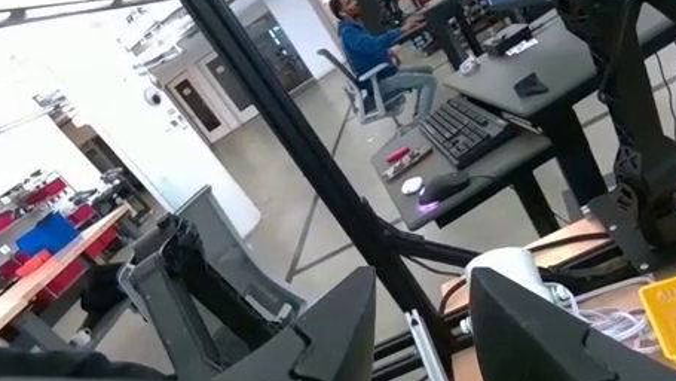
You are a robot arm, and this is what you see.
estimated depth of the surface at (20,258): 3.678 m
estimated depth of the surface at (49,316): 3.532 m
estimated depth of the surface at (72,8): 3.950 m
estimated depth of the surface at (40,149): 4.732 m
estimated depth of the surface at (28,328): 2.985 m
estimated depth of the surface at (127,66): 4.379 m
